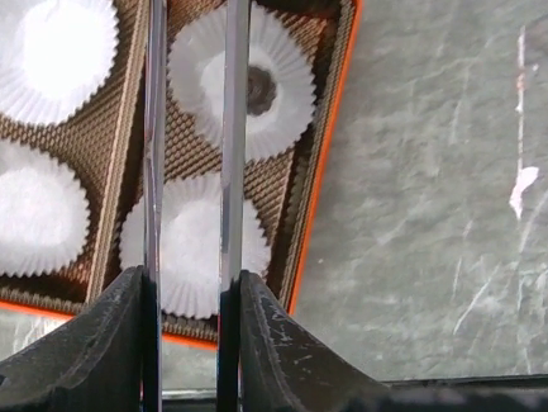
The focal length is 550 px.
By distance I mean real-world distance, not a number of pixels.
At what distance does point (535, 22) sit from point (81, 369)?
350 mm

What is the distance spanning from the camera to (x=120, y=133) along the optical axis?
0.925 ft

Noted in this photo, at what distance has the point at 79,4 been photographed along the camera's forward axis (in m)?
0.290

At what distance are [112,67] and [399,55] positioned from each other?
6.69 inches

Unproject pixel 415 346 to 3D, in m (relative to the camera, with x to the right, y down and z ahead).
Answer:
(0.090, 0.090, 0.360)

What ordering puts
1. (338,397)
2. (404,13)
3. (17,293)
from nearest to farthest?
(338,397) → (17,293) → (404,13)

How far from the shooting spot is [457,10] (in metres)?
0.339

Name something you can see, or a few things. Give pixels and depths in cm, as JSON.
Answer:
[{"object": "orange box", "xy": [299, 178], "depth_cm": 31.1}]

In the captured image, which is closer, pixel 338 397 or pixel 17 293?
pixel 338 397

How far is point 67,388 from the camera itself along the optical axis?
0.066 metres

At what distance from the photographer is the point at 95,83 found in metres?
0.291

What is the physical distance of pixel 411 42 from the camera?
33.8 cm

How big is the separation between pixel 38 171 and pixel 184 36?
0.366 ft

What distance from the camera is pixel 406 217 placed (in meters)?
0.350

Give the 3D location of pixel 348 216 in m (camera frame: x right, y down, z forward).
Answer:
(0.045, 0.006, 0.346)

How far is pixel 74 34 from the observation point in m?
0.292

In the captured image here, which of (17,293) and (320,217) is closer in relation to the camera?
(17,293)

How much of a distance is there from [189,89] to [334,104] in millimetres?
81
